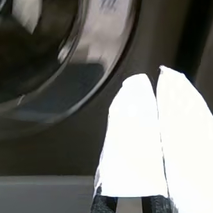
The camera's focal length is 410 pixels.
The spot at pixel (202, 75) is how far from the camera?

585 mm

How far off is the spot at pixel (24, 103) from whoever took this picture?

634 mm

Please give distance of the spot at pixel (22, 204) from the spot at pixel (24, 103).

171 mm

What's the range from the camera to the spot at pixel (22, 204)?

683 mm

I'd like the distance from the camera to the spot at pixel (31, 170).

751 mm

